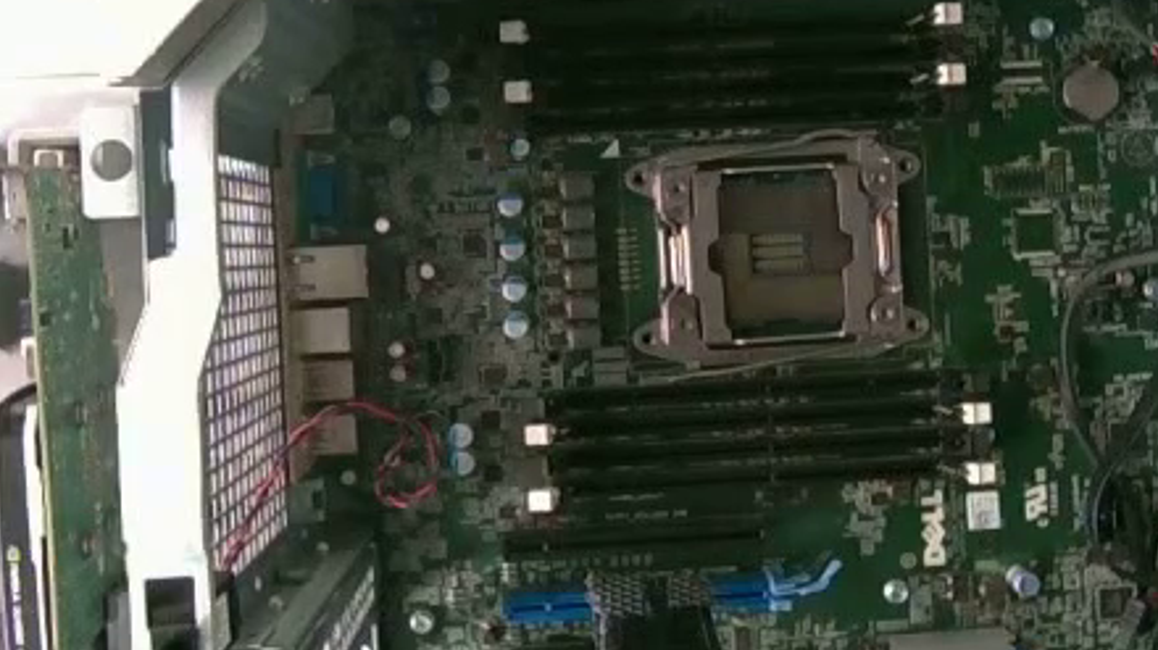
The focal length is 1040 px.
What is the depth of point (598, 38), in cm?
36.1
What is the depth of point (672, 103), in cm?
36.2
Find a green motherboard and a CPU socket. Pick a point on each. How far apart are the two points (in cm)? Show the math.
Green motherboard: at (864, 490), depth: about 36.1 cm
CPU socket: at (777, 264), depth: about 35.9 cm
Difference in the image plane: about 8.5 cm
Depth difference = 36.1 - 35.9 = 0.2 cm
Total distance = sqrt(difference in the image plane^2 + depth difference^2) = sqrt(8.5^2 + 0.2^2) = 8.5 cm
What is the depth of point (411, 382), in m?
0.355
